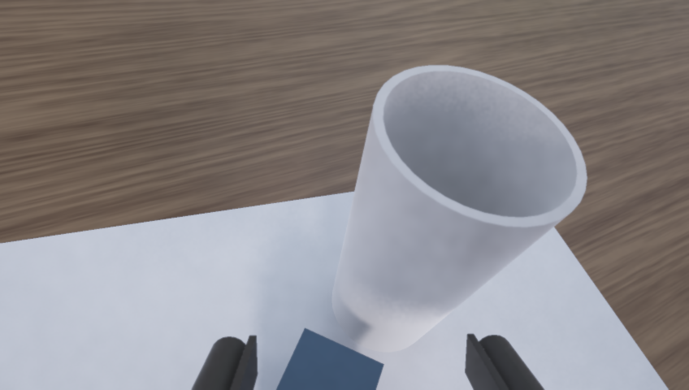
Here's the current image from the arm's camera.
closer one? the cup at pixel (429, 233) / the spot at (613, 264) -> The cup at pixel (429, 233).
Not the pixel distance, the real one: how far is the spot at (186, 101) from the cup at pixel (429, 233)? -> 19.8cm.
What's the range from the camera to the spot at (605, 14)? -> 48.4cm.
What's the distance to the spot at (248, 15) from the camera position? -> 34.7cm.
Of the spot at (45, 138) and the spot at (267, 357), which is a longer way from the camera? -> The spot at (45, 138).
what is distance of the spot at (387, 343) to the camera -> 19.9cm.
